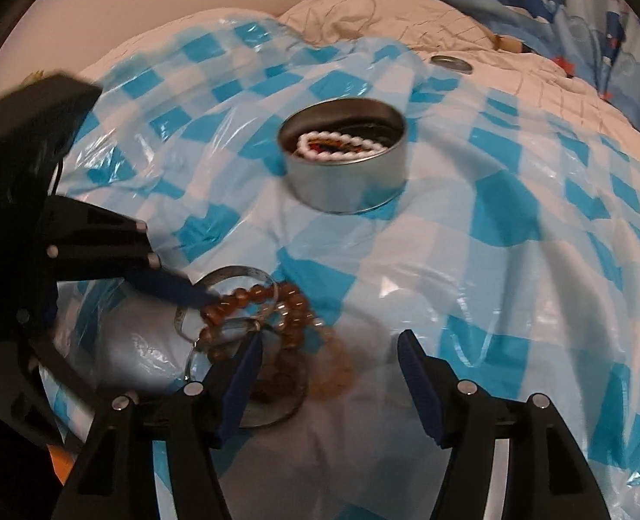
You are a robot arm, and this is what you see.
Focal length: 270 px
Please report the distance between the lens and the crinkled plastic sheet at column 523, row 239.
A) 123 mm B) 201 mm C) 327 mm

A

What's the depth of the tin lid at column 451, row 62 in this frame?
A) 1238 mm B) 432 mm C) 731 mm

B

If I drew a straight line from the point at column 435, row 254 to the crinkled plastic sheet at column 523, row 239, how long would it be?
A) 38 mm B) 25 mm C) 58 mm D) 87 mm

C

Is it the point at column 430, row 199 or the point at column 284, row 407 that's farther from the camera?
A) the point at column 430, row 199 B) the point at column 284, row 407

A

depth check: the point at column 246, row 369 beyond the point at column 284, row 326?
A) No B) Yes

A

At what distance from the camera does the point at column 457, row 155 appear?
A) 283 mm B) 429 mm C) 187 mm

C

